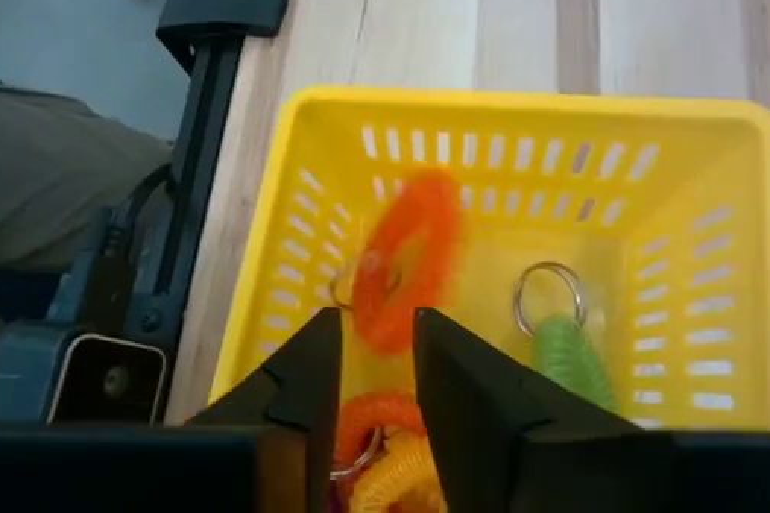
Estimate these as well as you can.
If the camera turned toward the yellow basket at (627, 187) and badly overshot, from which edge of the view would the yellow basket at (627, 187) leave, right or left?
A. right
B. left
B
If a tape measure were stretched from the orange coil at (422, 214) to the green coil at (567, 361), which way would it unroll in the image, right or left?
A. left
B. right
B
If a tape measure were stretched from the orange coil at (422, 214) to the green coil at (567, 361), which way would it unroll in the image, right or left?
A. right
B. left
A
